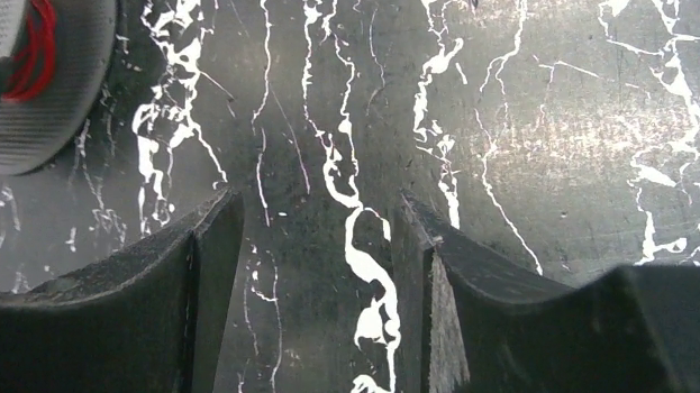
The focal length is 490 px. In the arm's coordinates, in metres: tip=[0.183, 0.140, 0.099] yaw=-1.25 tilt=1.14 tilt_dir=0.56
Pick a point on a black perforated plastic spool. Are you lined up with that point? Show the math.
Black perforated plastic spool: pixel (38, 125)
Going straight down, the gripper lands at: (410, 214)
Gap right in the image ≈ -0.288 m
Gap up in the image ≈ 0.077 m
Image right, in the arm's axes = (cos(yaw), sin(yaw)) = (cos(-1.25), sin(-1.25)) = (0.315, -0.949)
Image up, in the arm's axes = (-sin(yaw), cos(yaw)) = (0.949, 0.315)
Move = gap right × image right + gap up × image up = -0.288 × (0.315, -0.949) + 0.077 × (0.949, 0.315) = (-0.018, 0.298) m
Target = tip + move = (0.183, 0.140) + (-0.018, 0.298) = (0.165, 0.438) m
Distance to move = √((-0.018)² + 0.298²) = 0.299 m
Lined up (within 0.02 m)? 0.299 ≥ 0.02, so no
